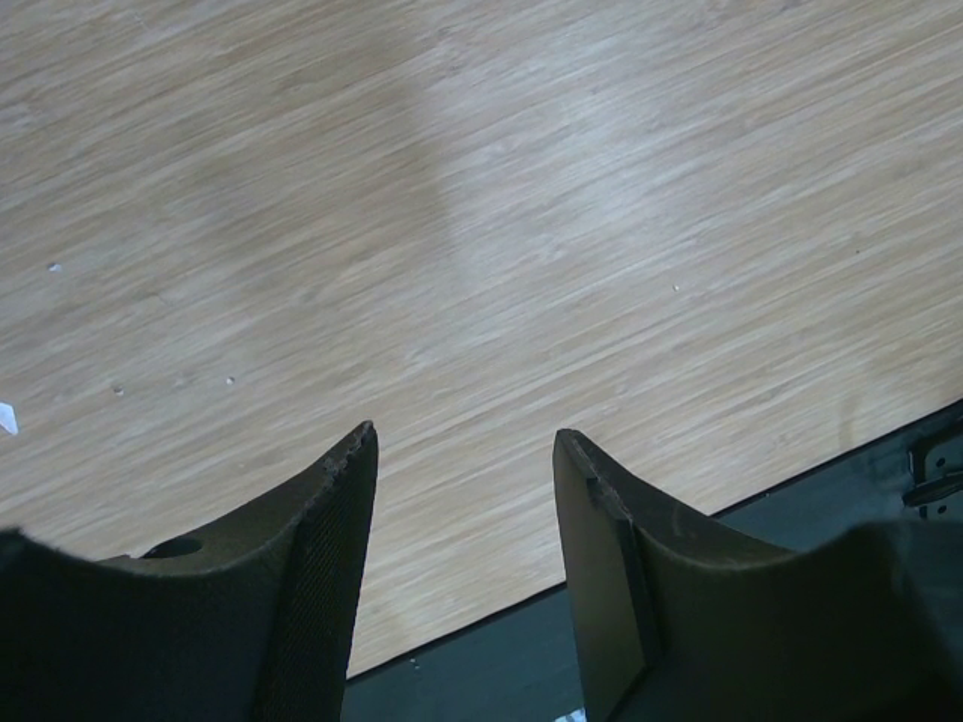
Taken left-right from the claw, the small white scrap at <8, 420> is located 19.5 centimeters left.
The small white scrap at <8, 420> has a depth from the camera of 24.5 centimeters.
